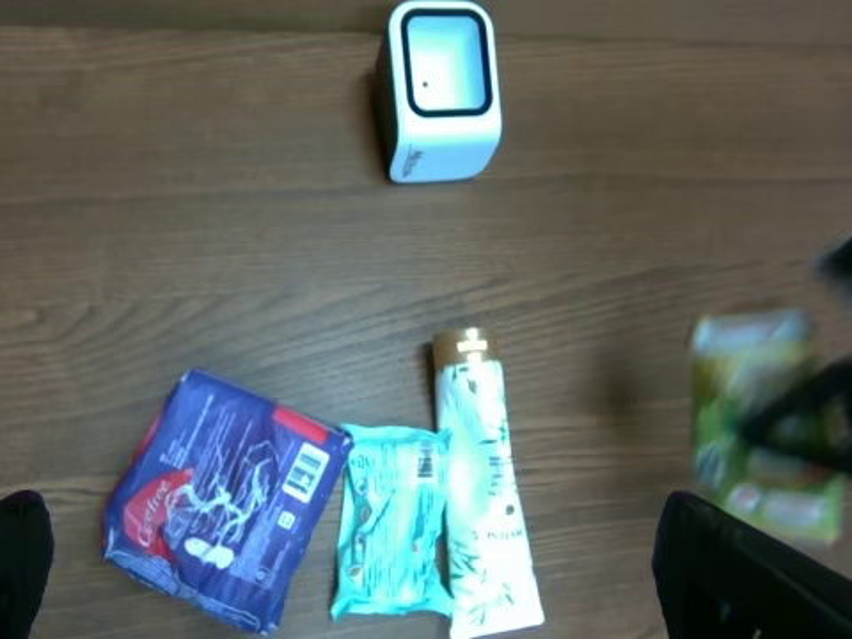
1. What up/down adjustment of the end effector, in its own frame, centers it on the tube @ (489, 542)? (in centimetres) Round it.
down 23 cm
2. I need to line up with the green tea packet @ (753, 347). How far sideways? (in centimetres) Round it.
right 26 cm
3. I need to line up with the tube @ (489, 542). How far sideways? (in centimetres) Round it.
right 10 cm
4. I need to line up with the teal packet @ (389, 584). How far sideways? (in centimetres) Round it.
right 3 cm
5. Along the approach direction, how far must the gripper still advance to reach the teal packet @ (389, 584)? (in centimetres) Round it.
19 cm
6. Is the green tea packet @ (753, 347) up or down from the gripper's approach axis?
down
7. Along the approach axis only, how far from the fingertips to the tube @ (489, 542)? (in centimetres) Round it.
21 cm
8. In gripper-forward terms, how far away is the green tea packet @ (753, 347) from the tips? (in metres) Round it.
0.25 m
